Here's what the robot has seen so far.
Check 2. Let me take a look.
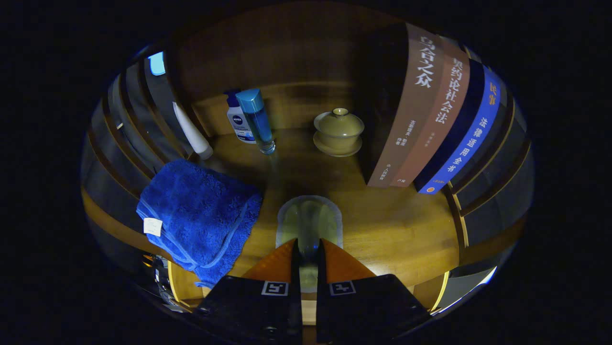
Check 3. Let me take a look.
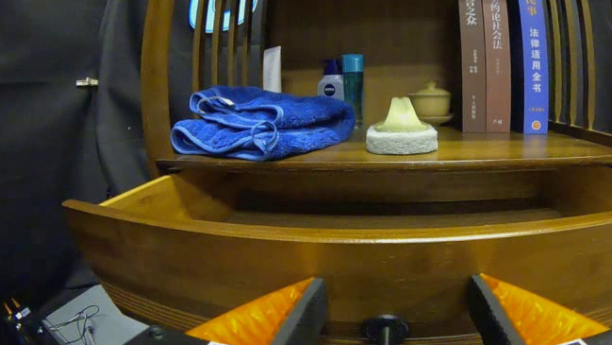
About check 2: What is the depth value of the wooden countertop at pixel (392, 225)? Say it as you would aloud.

Nineteen centimetres

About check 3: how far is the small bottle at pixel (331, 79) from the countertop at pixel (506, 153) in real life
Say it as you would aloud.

Thirty-six centimetres

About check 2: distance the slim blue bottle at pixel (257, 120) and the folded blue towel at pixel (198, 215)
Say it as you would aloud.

Seventeen centimetres

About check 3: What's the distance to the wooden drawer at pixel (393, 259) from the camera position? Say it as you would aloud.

Thirteen centimetres

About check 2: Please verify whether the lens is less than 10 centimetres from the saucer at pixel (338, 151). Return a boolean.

False

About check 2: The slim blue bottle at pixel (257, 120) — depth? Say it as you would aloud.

Twenty-one centimetres

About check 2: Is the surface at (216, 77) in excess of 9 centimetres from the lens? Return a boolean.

True

